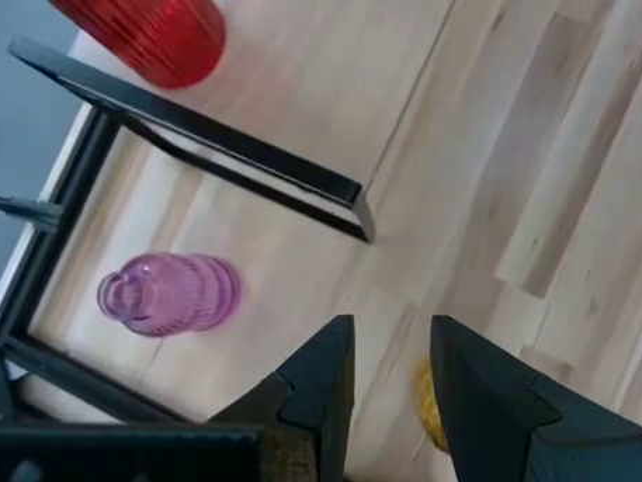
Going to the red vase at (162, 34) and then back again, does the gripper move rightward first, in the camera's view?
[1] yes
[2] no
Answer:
2
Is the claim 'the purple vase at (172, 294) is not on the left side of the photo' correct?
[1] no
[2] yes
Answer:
1
